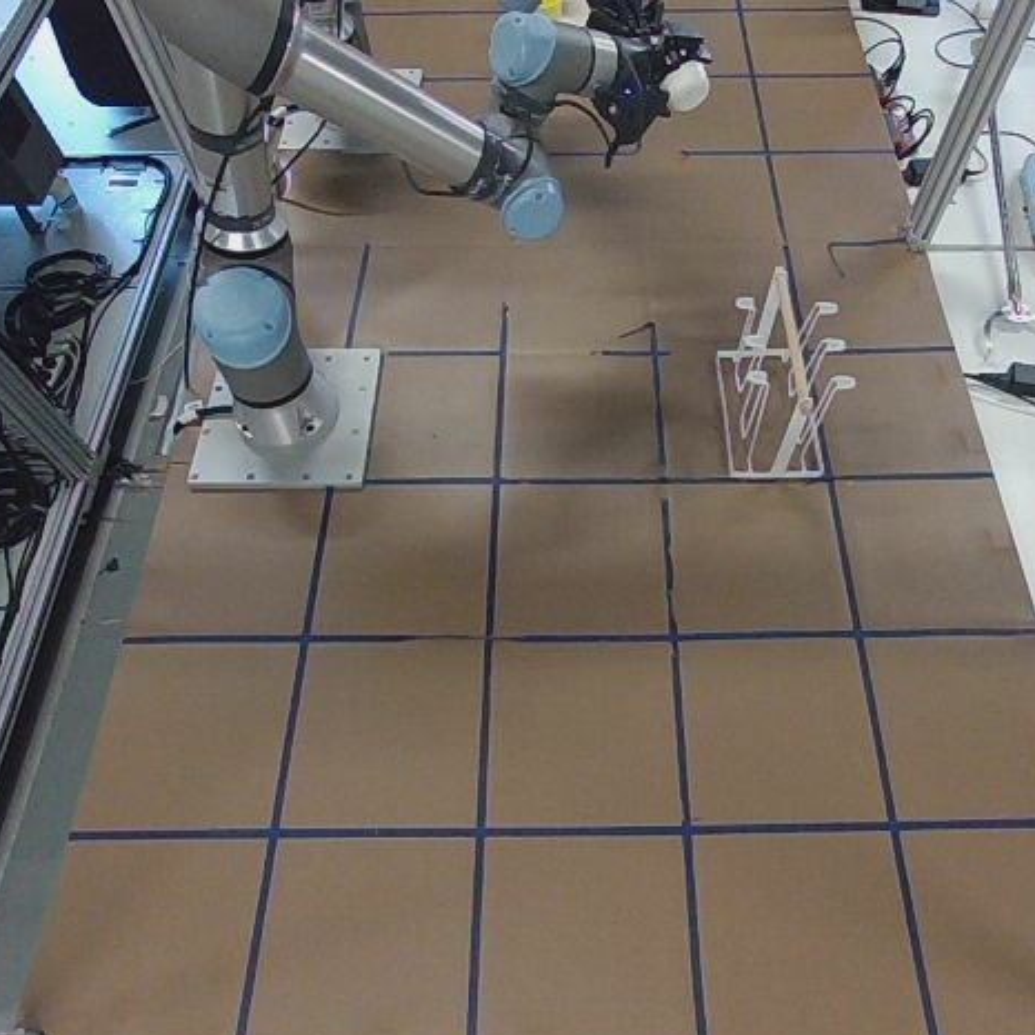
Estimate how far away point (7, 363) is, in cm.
169.1
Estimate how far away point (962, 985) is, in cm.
86.5
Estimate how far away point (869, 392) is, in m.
1.258
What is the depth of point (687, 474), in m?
1.185
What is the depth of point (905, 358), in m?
1.292
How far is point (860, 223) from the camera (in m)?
1.444
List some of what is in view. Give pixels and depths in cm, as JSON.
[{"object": "reacher grabber tool", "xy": [1016, 314], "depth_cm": 141.7}, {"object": "aluminium frame post", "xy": [1002, 49], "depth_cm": 110.3}, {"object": "white cup drying rack", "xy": [776, 409], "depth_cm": 123.6}]
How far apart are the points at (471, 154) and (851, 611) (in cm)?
72.9
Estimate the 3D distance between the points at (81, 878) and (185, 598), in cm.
34.7
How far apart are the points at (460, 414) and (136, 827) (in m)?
0.684
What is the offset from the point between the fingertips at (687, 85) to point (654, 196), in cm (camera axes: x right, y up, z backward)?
-1.3, -2.1, -34.2
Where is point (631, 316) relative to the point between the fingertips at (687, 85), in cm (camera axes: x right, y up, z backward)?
-6.4, -27.6, -19.4
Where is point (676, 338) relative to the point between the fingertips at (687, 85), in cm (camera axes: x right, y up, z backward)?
0.5, -32.0, -16.2
